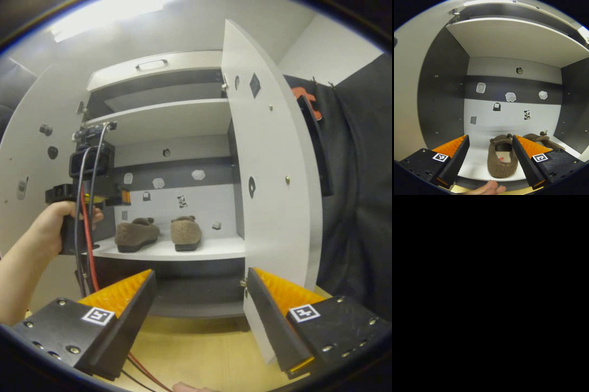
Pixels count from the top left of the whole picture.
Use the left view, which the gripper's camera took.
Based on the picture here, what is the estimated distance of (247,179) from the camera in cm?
34.1

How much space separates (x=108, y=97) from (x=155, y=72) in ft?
0.75

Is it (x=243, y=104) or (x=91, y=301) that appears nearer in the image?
(x=91, y=301)

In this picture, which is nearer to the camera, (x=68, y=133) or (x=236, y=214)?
(x=68, y=133)

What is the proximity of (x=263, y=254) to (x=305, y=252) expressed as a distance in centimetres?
13.4

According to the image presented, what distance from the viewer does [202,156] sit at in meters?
0.71

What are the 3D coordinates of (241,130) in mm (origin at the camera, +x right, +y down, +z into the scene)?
(98, -162, 345)

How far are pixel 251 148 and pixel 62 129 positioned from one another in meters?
0.51

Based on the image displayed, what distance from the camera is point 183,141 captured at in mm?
719

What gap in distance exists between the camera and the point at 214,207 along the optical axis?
2.271ft

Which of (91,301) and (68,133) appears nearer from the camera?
(91,301)

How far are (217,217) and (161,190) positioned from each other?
26.0 cm

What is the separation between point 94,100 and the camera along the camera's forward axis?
1.634 ft

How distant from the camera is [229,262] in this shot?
0.64 meters

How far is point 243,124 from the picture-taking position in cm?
31.7

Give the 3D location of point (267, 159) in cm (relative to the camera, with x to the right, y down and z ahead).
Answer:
(9.8, -5.8, 22.0)

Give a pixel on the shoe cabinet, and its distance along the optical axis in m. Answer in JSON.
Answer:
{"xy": [167, 122], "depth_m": 0.571}

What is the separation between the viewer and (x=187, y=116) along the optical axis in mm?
534
